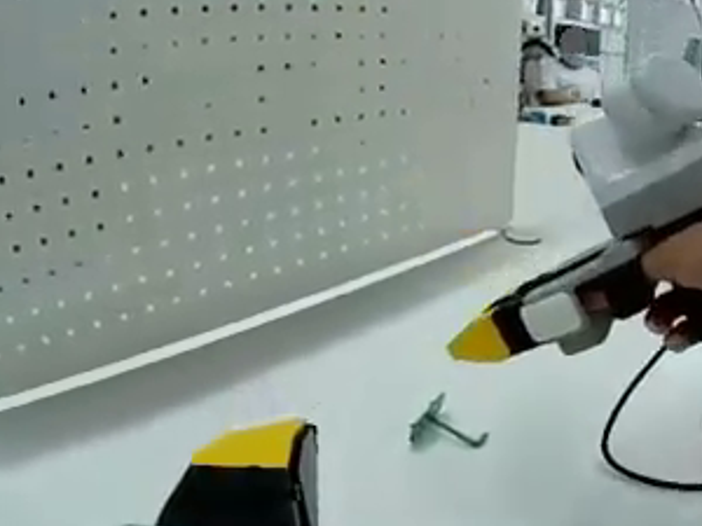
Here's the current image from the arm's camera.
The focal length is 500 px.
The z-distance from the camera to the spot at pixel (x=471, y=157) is 57 cm.
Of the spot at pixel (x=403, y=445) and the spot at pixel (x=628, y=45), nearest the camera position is the spot at pixel (x=403, y=445).
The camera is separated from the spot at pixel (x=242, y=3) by 36 cm.
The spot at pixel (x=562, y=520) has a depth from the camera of 24 cm.
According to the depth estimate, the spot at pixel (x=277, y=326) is 47 cm from the camera.
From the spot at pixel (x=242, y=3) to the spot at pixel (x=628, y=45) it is 510 cm.
